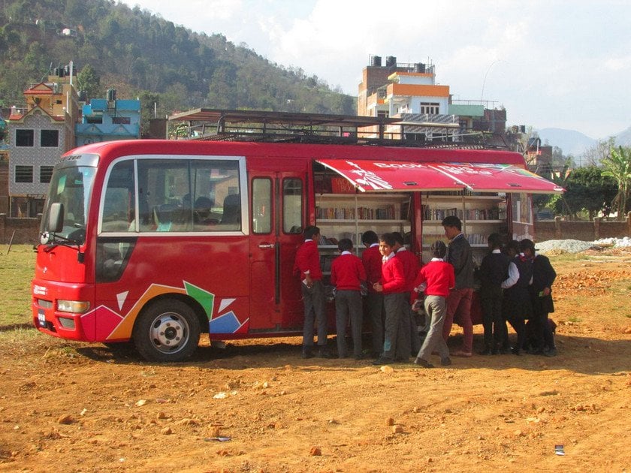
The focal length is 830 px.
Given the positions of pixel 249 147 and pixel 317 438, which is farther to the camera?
pixel 249 147

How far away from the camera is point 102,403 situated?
27.1 ft

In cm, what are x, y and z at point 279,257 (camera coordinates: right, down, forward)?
(-48, 29, 1114)

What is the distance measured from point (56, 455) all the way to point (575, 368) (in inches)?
269

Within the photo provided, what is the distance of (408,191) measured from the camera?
11.3 meters

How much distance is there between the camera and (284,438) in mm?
6934

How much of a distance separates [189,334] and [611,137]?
72172 mm

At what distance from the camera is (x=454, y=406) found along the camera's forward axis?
8125 mm

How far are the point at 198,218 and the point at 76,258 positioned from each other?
5.21 feet

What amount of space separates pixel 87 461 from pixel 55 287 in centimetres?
457

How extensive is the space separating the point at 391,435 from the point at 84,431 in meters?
2.63

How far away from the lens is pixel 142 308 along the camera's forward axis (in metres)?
10.5

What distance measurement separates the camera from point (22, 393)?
872 cm

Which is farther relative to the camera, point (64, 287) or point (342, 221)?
point (342, 221)

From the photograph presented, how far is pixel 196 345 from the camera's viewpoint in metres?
10.7

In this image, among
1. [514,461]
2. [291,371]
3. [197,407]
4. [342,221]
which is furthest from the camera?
[342,221]

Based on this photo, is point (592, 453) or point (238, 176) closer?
point (592, 453)

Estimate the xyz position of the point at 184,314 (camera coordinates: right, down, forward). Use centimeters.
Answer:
(-168, 101, 1064)

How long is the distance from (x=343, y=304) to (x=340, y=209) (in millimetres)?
1624

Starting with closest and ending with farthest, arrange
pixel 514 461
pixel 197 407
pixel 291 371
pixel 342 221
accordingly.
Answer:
pixel 514 461
pixel 197 407
pixel 291 371
pixel 342 221

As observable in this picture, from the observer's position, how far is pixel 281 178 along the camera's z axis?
11258 mm

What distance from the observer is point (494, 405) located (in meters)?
8.22

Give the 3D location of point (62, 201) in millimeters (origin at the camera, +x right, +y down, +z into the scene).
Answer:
(-3251, -449, 10688)
